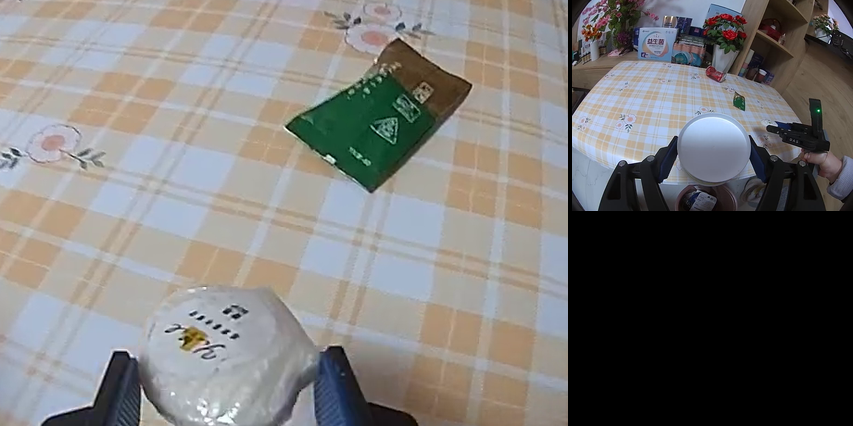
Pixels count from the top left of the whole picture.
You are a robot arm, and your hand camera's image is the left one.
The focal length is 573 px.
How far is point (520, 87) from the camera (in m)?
0.309
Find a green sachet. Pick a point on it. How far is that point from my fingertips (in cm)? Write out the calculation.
Where the fingertips would meet: pixel (233, 386), depth ~ 12.9 cm
Green sachet: pixel (376, 116), depth ~ 27.9 cm
Forward = object depth - fingertip depth = 27.9 - 12.9 = 15.0 cm
Right of the fingertips ~ 7.4 cm
Down from the fingertips ~ -9.3 cm
Straight-line distance = sqrt(forward**2 + right**2 + down**2) = sqrt(15.0**2 + 7.4**2 + (-9.3)**2) = 19.1 cm
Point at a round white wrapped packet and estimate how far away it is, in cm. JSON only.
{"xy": [223, 362], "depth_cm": 11.9}
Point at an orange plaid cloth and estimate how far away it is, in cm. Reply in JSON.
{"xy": [552, 283], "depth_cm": 22.5}
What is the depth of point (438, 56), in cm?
33.2
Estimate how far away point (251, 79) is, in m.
0.327
